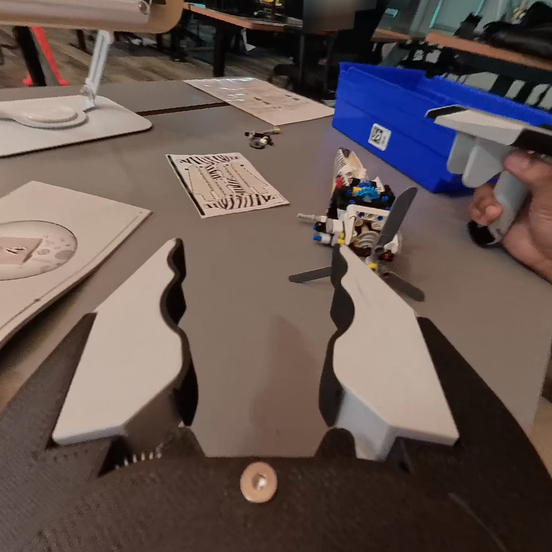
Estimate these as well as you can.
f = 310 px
Quick one: the spot at pixel (217, 232) or the spot at pixel (201, 142), which is farther out from the camera?
Answer:
The spot at pixel (201, 142).
what depth is the spot at pixel (107, 38) at
In metres, please.
Answer:
0.362 metres.
Checking: how far is the spot at pixel (304, 261) from my camera right now, in metres?
Answer:
0.287 metres.
Quick one: the spot at pixel (160, 55) nearer the lens than the spot at pixel (251, 139)? Reply YES or NO.
Answer:
NO.
